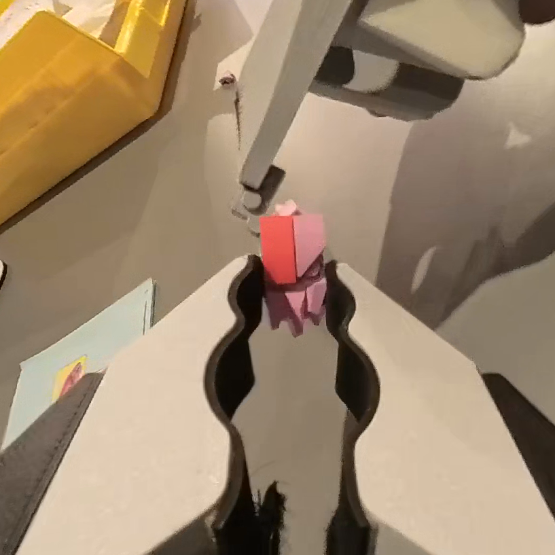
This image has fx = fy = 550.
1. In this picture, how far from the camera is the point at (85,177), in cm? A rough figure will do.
48 cm
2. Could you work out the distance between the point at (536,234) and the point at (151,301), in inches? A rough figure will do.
8 in
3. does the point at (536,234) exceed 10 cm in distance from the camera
yes
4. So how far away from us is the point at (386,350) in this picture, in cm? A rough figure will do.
10 cm
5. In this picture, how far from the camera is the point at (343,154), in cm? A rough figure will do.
27 cm
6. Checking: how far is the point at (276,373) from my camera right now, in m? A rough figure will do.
0.22 m
